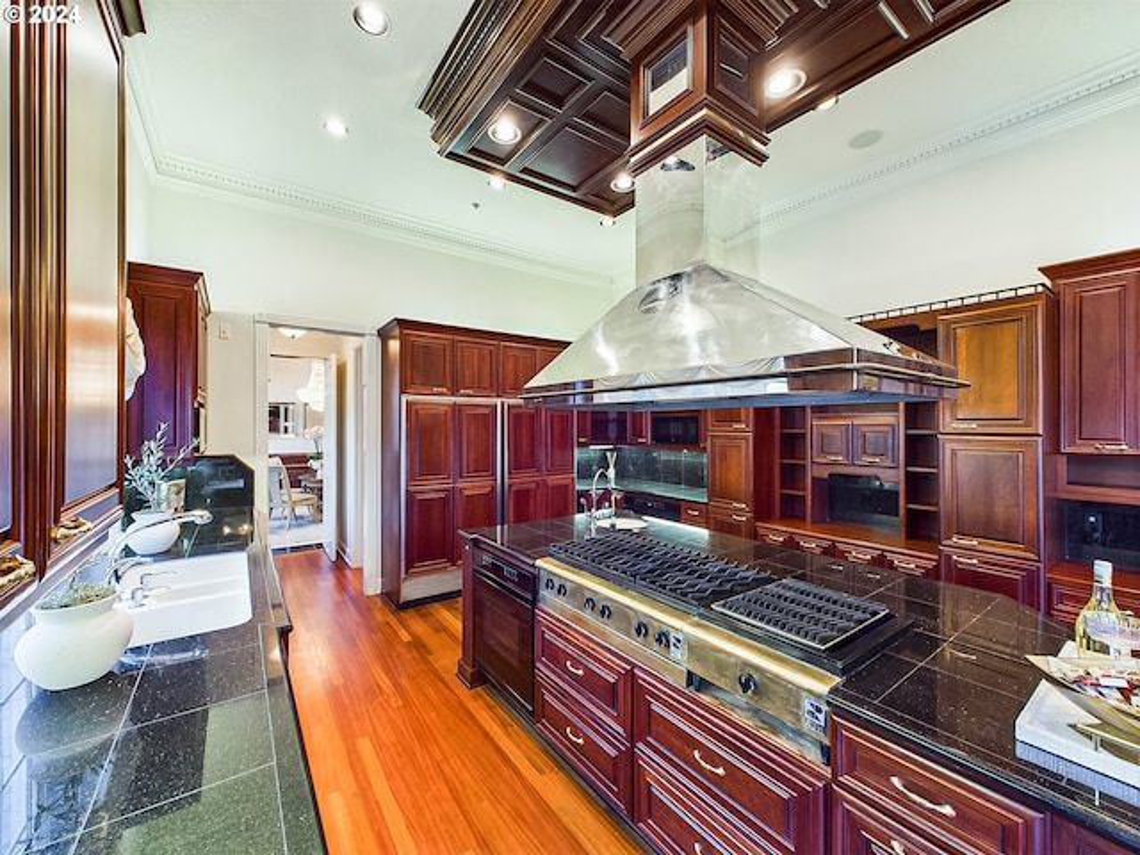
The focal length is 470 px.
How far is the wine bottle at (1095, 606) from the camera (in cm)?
112.0
